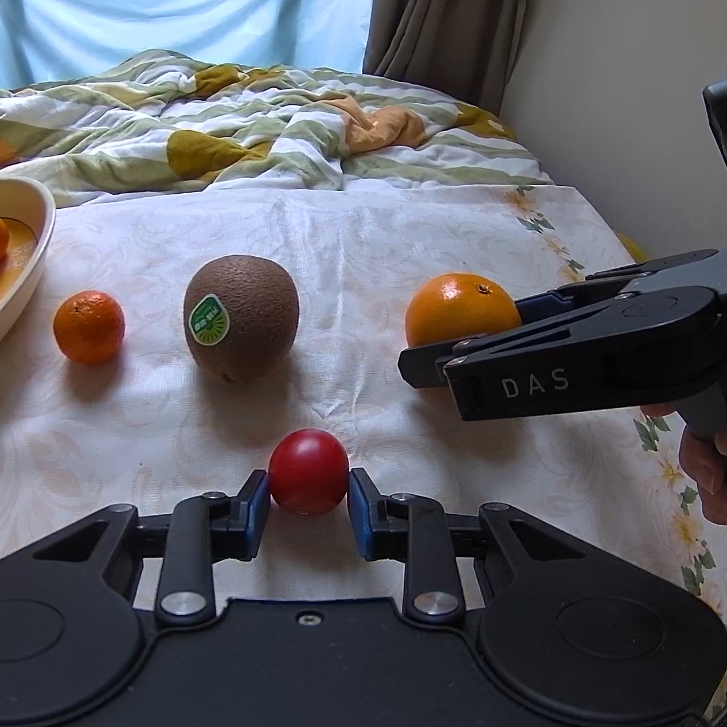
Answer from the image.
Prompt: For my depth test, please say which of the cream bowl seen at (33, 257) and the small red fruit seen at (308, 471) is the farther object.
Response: The cream bowl

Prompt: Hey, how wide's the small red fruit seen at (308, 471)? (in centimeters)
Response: 2.8 centimeters

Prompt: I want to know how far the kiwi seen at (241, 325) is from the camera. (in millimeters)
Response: 166 millimeters

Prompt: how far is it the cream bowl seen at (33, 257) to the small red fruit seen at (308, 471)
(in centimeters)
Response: 17.2 centimeters

